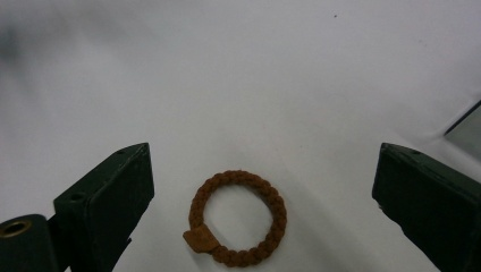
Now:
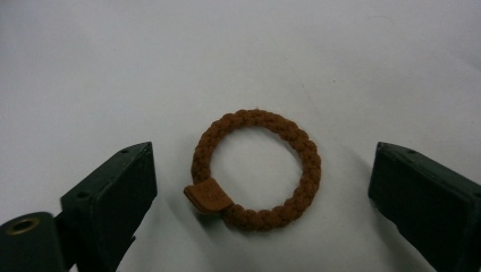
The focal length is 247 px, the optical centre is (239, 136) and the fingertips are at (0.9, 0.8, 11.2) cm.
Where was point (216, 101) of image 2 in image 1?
[209, 160]
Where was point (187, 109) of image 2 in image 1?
[187, 167]
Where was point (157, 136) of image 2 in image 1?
[162, 187]
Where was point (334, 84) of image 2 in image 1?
[300, 149]
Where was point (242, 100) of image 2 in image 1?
[229, 161]
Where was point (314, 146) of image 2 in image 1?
[282, 201]
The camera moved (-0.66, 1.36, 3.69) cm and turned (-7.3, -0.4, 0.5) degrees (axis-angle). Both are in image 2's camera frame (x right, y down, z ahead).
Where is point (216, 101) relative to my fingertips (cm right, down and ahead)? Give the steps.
Match in image 1: (209, 160)
Lens distortion: small
Without the rotation = (209, 160) rotated by (7.3, 0.4, -0.5) degrees = (211, 129)
Disparity in y = 129 − 101 = 28 px
Pixels from centre = 129 − 136 = -7 px
Depth = (focal length × move down − pixels from centre × move ahead) / disparity = (247 × 1.36 − (-7) × 3.69) / 28 = (335.92 − (-25.83)) / 28 = 361.75 / 28 = 12.9 cm
Right of the camera = (x − centre x) × depth / focal length = (216 − 239) × 12.9 / 247 = -1.2 cm
Down from the camera = (y − centre y) × depth / focal length = (101 − 136) × 12.9 / 247 = -1.8 cm
From the fingertips = (right, down, depth) − fingertips = (-1.2, -1.8, 12.9) − (0.9, 0.8, 11.2) = (-2.1, -2.6, 1.7) cm
Between the fingers? no
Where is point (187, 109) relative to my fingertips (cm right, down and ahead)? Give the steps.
Match in image 1: (187, 167)
Lens distortion: small
Without the rotation = (187, 167) rotated by (7.3, 0.4, -0.5) degrees = (189, 136)
Disparity in y = 136 − 109 = 27 px
Pixels from centre = 136 − 136 = 0 px
Depth = (focal length × move down − pixels from centre × move ahead) / disparity = (247 × 1.36 − 0 × 3.69) / 27 = (335.92 − 0) / 27 = 335.92 / 27 = 12.4 cm
Right of the camera = (x − centre x) × depth / focal length = (187 − 239) × 12.4 / 247 = -2.6 cm
Down from the camera = (y − centre y) × depth / focal length = (109 − 136) × 12.4 / 247 = -1.4 cm
From the fingertips = (right, down, depth) − fingertips = (-2.6, -1.4, 12.4) − (0.9, 0.8, 11.2) = (-3.5, -2.2, 1.2) cm
Between the fingers? no
